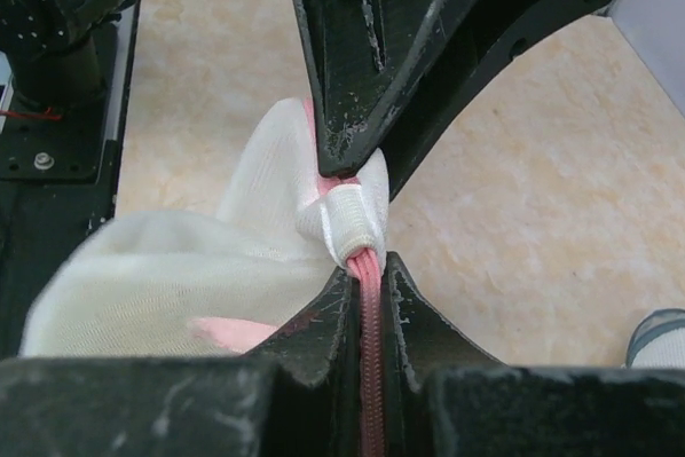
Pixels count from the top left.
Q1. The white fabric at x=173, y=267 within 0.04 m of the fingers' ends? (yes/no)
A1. no

